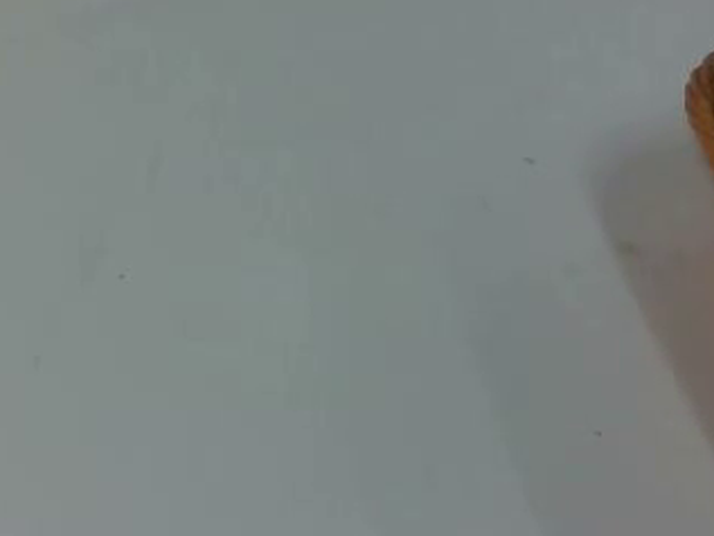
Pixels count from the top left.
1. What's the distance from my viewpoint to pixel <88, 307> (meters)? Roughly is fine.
About 0.53 m.
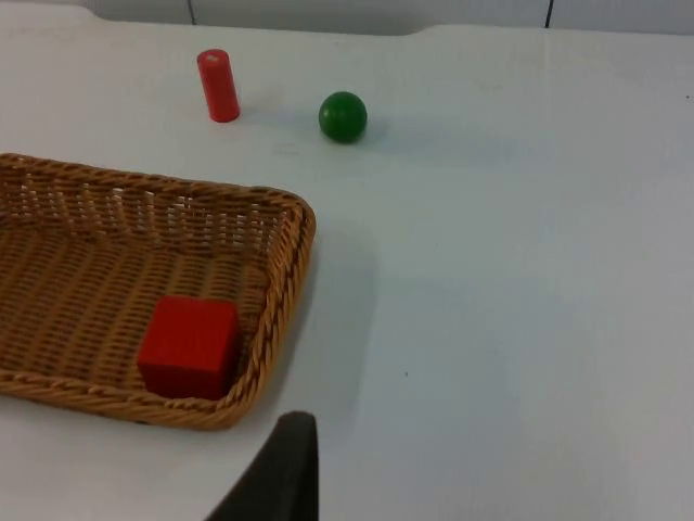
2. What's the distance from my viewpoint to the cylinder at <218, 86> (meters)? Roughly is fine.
About 0.61 m.
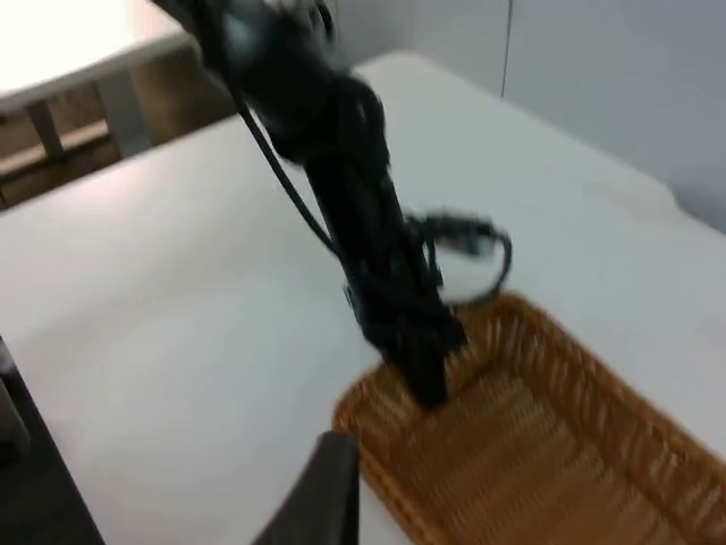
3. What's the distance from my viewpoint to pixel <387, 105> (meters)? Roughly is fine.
About 0.99 m.
